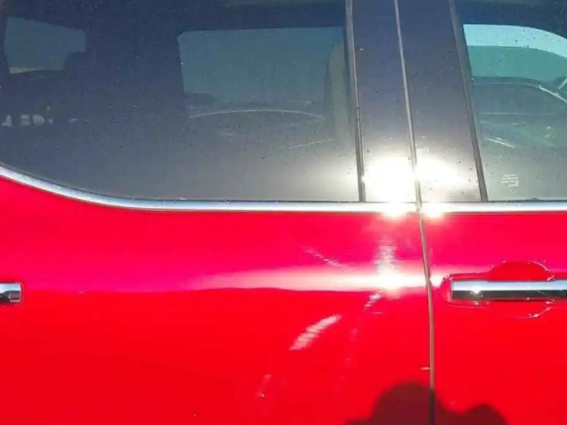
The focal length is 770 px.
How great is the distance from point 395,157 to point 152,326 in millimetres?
595

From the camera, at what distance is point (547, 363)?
1.41 meters

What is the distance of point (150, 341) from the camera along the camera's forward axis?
5.00ft

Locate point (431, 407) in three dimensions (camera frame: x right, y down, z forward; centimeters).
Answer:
(29, 38, 145)

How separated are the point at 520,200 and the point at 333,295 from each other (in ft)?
1.43

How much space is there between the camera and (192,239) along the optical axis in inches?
61.9

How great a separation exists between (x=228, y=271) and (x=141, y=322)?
7.7 inches

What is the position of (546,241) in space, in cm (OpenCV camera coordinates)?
(52, 5, 147)

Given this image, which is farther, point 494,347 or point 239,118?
point 239,118

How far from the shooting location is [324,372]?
148 centimetres

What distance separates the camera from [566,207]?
1513 mm

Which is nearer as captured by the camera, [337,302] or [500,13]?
[337,302]

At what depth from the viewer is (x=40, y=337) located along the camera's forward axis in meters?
1.55

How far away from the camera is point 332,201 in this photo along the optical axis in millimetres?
1581

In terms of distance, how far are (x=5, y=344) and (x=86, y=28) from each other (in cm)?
71

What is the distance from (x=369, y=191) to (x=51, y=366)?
715 mm

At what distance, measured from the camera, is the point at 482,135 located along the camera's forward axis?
162 cm

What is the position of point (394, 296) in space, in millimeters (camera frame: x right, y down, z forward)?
(215, 161, 1462)

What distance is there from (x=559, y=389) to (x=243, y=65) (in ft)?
3.16

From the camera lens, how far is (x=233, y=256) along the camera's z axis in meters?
1.54
